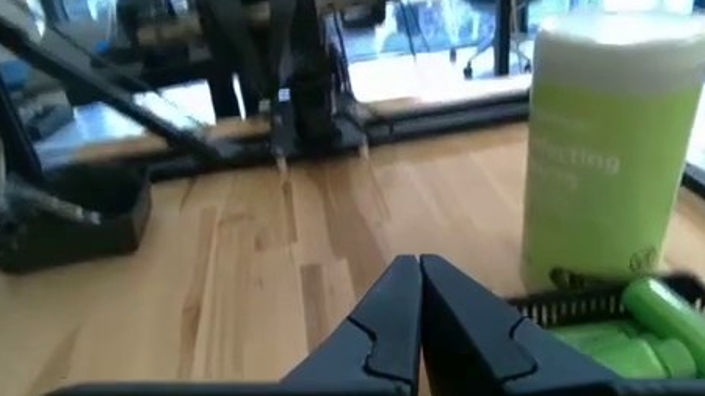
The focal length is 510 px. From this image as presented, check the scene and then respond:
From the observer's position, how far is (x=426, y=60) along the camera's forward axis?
143.36 inches

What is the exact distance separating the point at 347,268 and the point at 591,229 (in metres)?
0.217

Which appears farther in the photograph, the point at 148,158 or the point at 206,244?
the point at 148,158

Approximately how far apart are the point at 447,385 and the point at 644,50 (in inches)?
10.79

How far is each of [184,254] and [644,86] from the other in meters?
0.428

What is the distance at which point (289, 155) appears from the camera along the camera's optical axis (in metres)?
0.655

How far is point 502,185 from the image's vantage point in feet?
1.843

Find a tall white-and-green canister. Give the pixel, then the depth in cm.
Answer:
(610, 155), 30.8 cm

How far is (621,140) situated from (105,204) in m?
0.511

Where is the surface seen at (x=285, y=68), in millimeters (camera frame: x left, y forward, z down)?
(43, 330, -84)

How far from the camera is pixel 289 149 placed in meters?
0.659

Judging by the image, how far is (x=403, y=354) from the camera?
64 millimetres

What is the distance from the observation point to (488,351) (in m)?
0.064

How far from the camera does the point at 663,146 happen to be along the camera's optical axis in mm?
302

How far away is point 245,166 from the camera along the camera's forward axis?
66.8 cm

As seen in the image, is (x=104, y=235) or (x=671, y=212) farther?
(x=104, y=235)

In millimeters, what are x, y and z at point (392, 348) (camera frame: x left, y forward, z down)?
(-5, 65, 19)

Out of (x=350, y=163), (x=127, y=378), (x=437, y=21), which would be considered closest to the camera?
(x=127, y=378)
